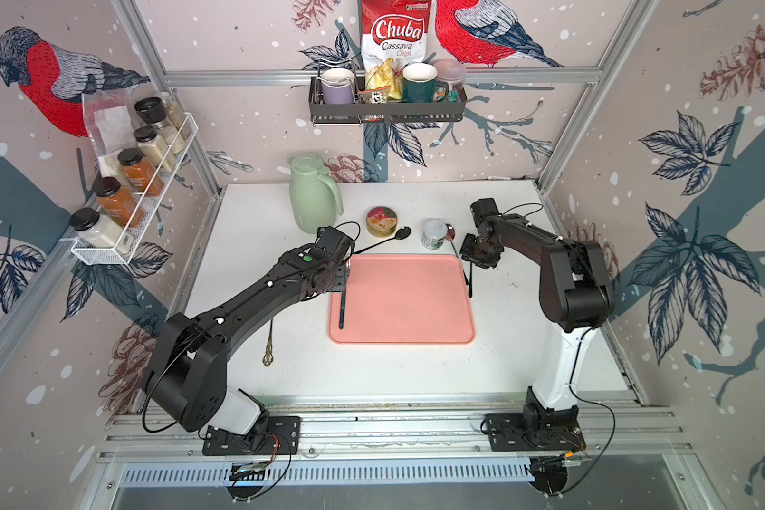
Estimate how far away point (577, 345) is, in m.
0.58
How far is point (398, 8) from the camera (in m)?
0.80
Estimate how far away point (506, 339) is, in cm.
95.1
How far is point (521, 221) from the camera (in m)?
0.74
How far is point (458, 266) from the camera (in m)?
1.02
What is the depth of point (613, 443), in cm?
69.7
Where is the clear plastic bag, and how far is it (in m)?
(112, 120), 0.715 m
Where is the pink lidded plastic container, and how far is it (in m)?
(454, 72), 0.861 m
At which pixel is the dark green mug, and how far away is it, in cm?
(421, 82), 81.7 cm
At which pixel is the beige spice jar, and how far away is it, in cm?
(153, 146), 77.1 cm
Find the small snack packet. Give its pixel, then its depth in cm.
(380, 95), 85.9 cm
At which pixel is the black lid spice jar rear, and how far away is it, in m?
(151, 110), 0.798 m
